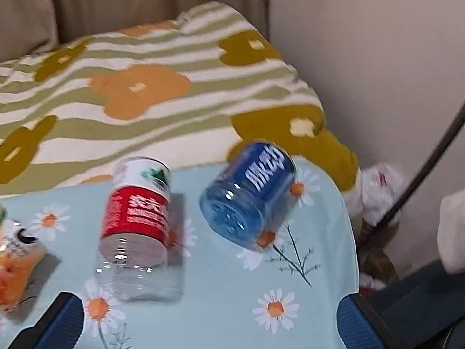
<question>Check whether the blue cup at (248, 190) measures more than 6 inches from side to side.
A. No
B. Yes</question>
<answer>A.</answer>
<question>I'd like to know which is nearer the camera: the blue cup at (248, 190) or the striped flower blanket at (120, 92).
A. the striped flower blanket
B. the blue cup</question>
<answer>B.</answer>
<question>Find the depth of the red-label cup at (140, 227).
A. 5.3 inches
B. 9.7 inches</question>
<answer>B.</answer>
